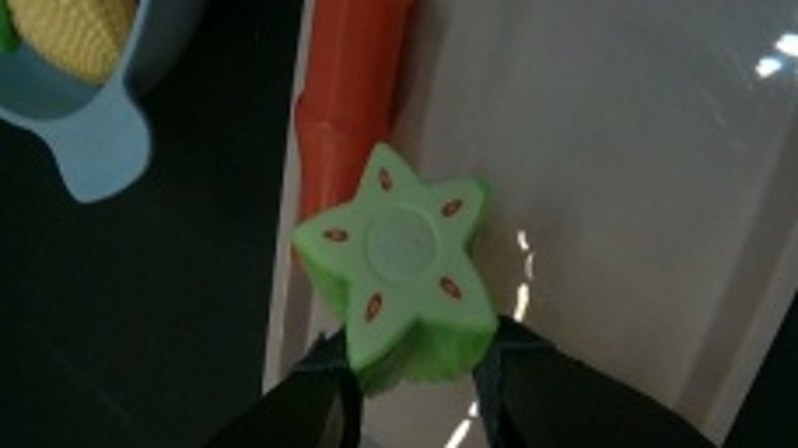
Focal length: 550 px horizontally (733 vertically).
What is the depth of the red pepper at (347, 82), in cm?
16.3
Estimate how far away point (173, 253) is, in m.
0.229
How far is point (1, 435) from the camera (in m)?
0.312
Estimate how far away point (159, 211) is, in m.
0.227
